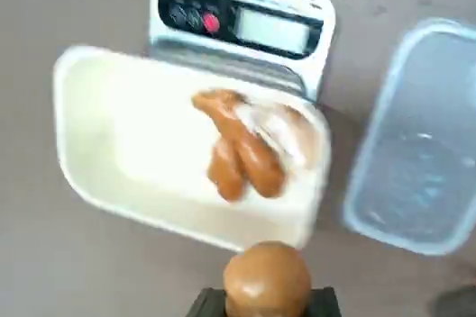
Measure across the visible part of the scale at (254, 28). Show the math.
Actual size ≈ 15.0 cm
Edges: (151, 2), (329, 49)
Size in the image = √((329 - 151)² + (49 - 2)²) = 184 px
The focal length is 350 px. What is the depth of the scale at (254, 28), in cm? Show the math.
Distance from the camera = focal length × actual size / size in the image = 350 × 15.0 / 184 = 28.5 cm
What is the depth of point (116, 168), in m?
0.302
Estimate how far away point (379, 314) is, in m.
0.373
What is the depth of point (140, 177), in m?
0.309
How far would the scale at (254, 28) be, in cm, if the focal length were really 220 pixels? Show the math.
Distance from the camera = focal length × actual size / size in the image = 220 × 15.0 / 184 = 17.9 cm
